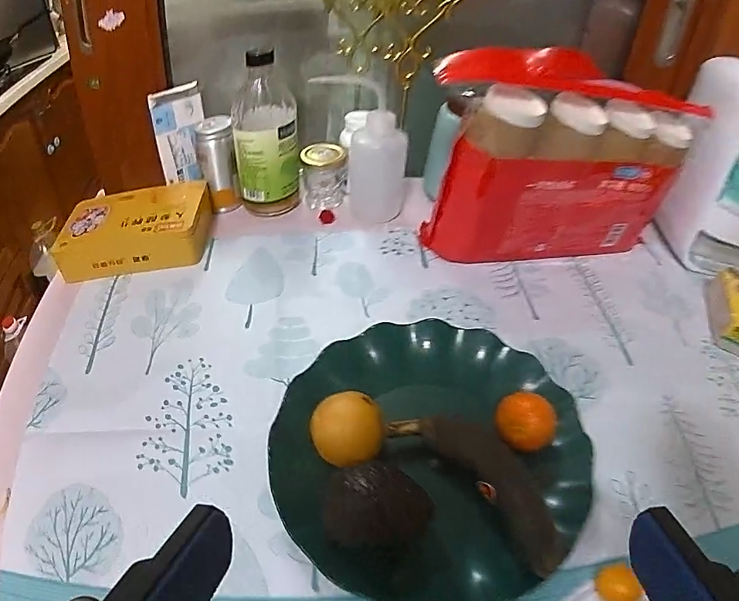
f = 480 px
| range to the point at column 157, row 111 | 50 centimeters |
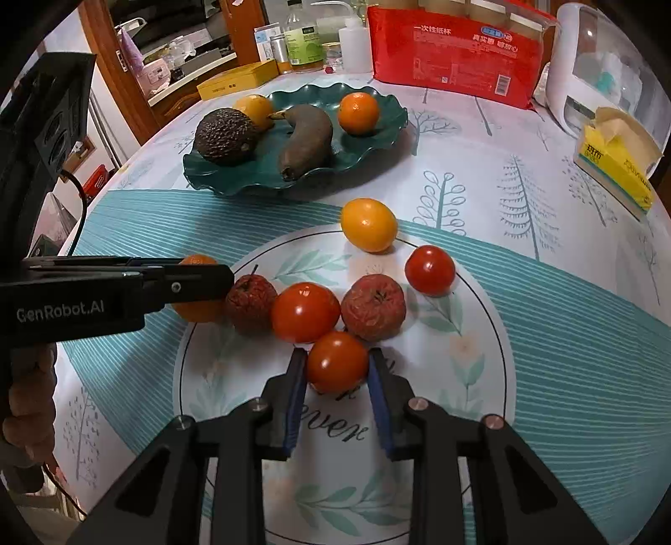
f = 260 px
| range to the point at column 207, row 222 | 19 centimeters |
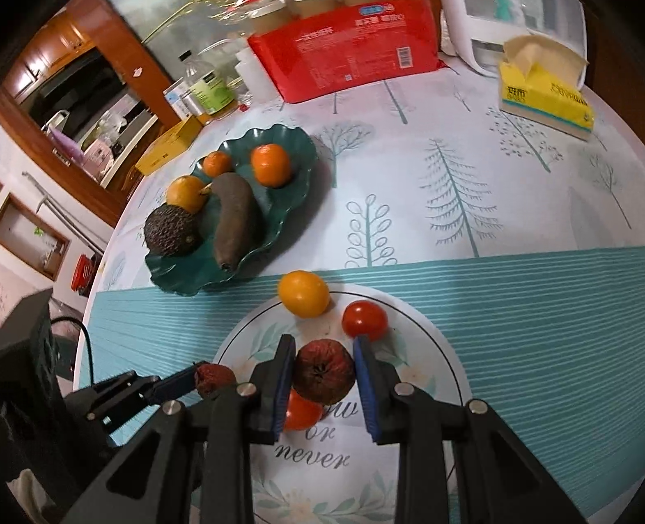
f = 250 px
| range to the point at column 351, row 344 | 16 centimeters |
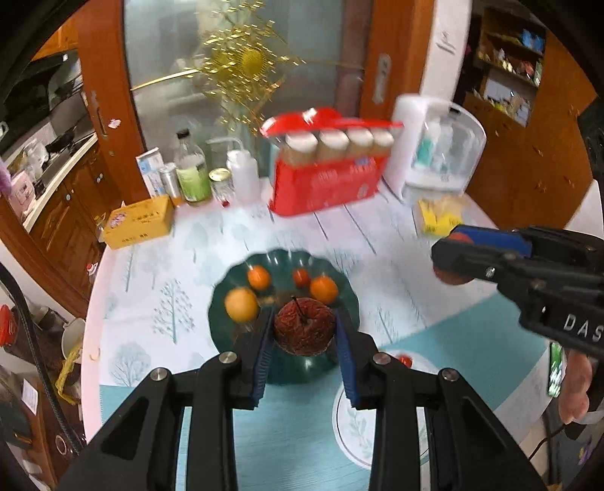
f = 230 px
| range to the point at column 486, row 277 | 9 centimeters |
